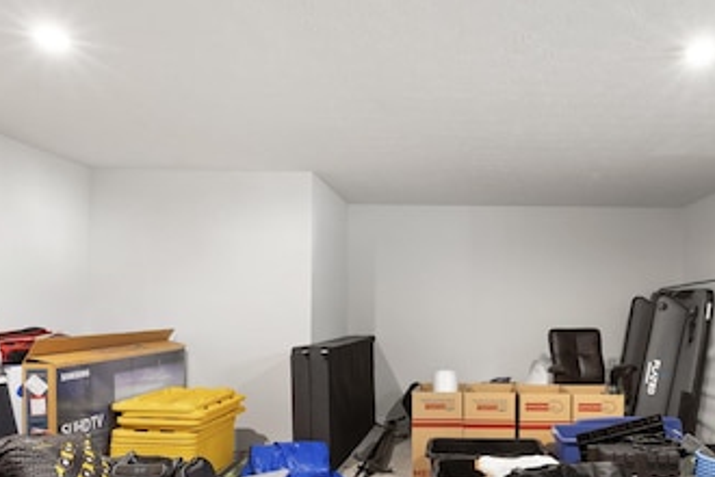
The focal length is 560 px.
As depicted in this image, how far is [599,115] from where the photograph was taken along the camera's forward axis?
3292 millimetres

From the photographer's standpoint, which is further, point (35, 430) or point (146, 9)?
point (35, 430)

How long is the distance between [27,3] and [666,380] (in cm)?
501

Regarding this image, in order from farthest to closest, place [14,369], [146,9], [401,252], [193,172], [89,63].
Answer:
[401,252] → [193,172] → [14,369] → [89,63] → [146,9]

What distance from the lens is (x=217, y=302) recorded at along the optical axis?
5176 mm

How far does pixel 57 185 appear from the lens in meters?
5.10

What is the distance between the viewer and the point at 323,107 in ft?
11.5

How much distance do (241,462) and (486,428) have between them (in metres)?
2.00

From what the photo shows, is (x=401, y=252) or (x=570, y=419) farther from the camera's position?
(x=401, y=252)

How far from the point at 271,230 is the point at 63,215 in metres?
1.59

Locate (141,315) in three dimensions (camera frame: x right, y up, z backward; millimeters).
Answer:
(-1799, -722, -5285)

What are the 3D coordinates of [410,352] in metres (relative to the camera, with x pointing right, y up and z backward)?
(0.63, -1.31, -6.22)

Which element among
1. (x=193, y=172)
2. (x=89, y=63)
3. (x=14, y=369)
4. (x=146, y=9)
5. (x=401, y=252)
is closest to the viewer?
(x=146, y=9)

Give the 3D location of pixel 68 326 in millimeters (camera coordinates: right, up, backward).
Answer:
(-2297, -781, -5117)

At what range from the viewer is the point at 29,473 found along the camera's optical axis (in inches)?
111

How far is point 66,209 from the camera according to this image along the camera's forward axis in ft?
17.0

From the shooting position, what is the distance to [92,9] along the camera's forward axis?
259 cm

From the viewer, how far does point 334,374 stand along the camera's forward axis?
4510 millimetres

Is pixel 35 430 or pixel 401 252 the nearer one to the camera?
pixel 35 430

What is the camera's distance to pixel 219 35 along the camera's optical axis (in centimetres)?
271

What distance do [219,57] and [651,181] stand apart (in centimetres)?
378

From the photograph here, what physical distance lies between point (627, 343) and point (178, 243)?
4592 mm

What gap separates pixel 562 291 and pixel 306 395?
321 cm
